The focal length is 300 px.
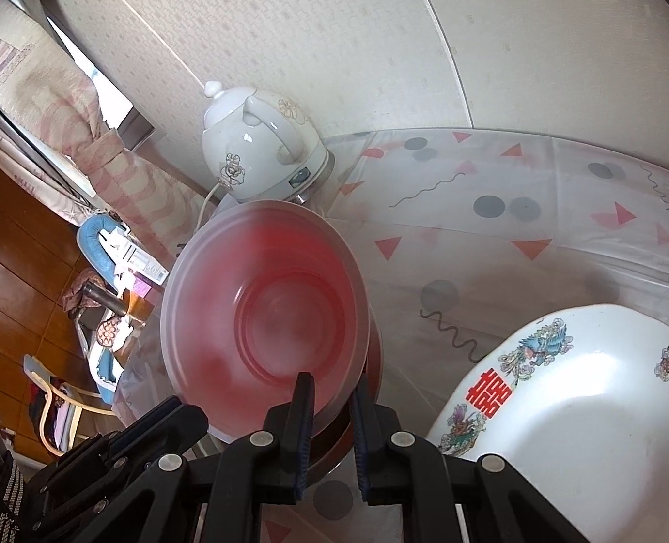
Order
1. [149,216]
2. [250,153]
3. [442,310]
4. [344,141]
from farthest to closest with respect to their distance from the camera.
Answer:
[149,216]
[344,141]
[250,153]
[442,310]

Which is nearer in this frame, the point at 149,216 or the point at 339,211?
the point at 339,211

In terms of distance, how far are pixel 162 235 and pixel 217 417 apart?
20.11 inches

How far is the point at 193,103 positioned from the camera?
47.0 centimetres

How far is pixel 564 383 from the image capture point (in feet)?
0.392

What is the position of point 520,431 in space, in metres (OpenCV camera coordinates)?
(0.103, 0.084, 0.121)

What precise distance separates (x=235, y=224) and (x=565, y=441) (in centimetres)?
22.3

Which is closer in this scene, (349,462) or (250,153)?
(349,462)

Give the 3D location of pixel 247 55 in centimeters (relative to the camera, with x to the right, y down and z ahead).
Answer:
(-12.7, -32.9, 34.8)

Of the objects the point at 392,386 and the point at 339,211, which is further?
the point at 339,211

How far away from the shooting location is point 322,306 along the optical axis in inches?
6.61

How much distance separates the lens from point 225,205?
502mm

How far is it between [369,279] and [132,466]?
0.227 meters

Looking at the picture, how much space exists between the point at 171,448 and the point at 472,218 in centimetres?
27.8

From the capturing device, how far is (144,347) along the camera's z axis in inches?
15.19

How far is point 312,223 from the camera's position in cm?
13.7

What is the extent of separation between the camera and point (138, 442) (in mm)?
95

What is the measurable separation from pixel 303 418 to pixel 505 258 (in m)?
0.203

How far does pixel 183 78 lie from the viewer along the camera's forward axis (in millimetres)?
412

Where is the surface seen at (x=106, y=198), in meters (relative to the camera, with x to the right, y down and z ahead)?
(-0.460, -0.163, 0.464)

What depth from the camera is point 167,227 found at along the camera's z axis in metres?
0.535

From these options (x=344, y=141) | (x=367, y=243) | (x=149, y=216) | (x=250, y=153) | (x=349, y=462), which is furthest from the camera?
(x=149, y=216)
